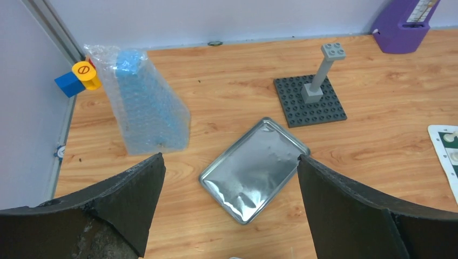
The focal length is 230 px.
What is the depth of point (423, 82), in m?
0.557
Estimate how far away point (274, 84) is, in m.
0.539
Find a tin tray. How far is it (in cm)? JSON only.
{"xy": [248, 174], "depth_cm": 42.8}
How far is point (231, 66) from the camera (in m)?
0.562
